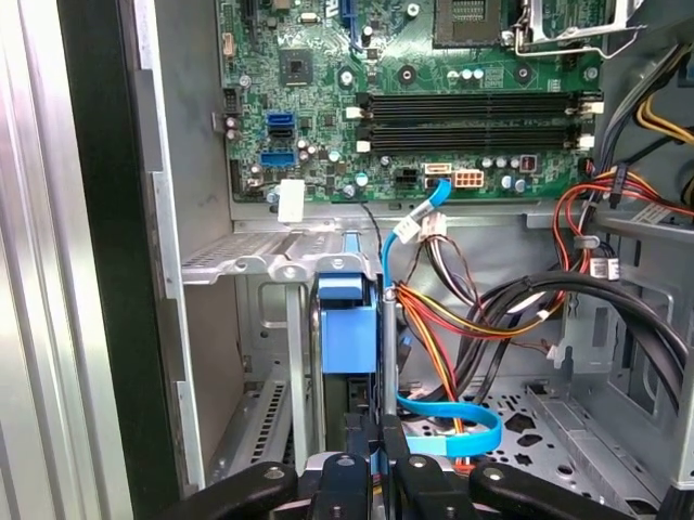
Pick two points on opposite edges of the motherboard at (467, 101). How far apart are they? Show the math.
True size ≈ 23.5 cm
Endpoints: (226, 101), (600, 101)
Size in the image = 600 - 226 = 374 px
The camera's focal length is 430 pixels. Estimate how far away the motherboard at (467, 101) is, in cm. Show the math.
Distance = focal length × true size / size in the image = 430 × 23.5 / 374 = 27.0 cm
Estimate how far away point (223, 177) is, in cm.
28.6
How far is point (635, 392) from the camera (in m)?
0.309
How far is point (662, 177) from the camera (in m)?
0.298
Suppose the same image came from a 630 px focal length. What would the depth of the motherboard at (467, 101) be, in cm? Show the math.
Distance = focal length × true size / size in the image = 630 × 23.5 / 374 = 39.6 cm
